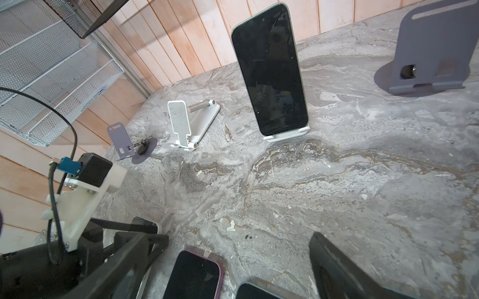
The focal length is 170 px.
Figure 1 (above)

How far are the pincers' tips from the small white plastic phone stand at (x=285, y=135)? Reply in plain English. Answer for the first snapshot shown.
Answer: About 197 mm from the small white plastic phone stand at (x=285, y=135).
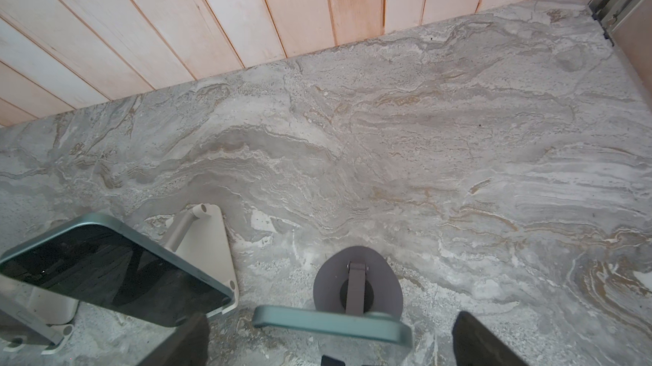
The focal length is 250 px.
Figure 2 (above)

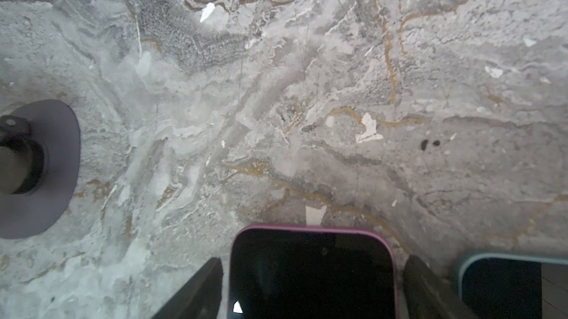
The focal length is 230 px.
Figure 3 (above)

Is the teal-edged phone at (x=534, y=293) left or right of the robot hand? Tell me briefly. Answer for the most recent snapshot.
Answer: My answer: right.
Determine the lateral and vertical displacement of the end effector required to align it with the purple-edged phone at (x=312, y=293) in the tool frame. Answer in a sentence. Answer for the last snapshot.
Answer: Correction is 1 mm to the right and 10 mm down.
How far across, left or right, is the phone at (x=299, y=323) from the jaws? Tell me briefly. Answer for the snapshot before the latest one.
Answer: Roughly 12 mm to the left for the phone at (x=299, y=323).
